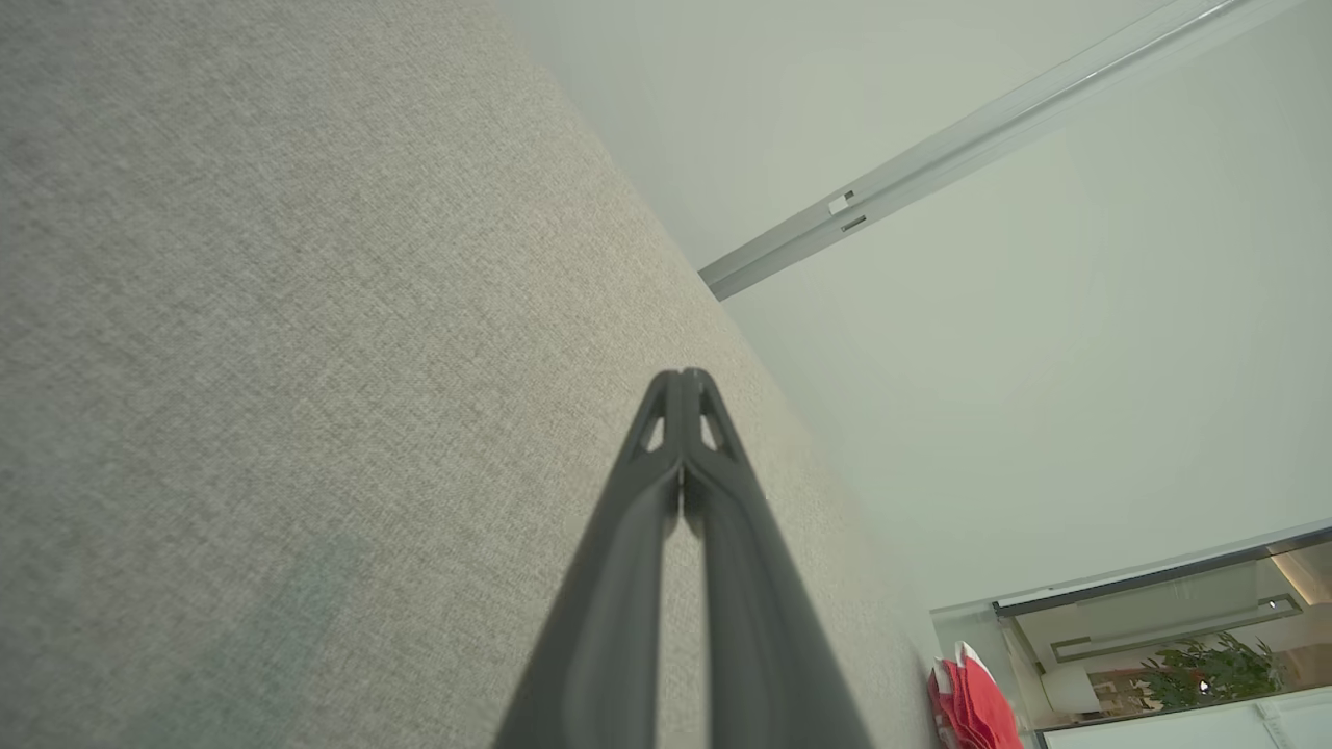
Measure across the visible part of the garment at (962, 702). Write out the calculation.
Actual size ~ 6.5 cm
Edge pixels: (932, 710), (1002, 692)
Size in pixels = sqrt((1002 - 932)**2 + (710 - 692)**2) = 72 px
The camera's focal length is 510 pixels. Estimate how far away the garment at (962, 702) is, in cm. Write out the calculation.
Distance = focal length * actual size / size in pixels = 510 * 6.5 / 72 = 46.0 cm
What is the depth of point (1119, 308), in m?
0.704
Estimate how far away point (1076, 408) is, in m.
0.807
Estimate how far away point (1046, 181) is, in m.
0.629
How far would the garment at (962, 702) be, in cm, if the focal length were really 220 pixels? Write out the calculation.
Distance = focal length * actual size / size in pixels = 220 * 6.5 / 72 = 19.9 cm
